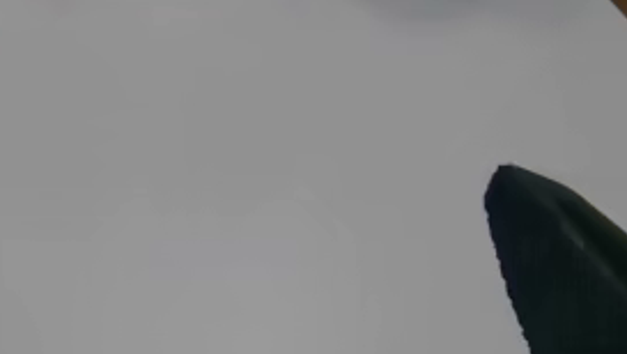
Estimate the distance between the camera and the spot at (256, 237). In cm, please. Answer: The camera is 31.5 centimetres from the spot at (256, 237).
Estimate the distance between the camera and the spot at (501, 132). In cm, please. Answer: The camera is 39.7 centimetres from the spot at (501, 132).
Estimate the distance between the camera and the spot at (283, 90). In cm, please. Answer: The camera is 39.8 centimetres from the spot at (283, 90).
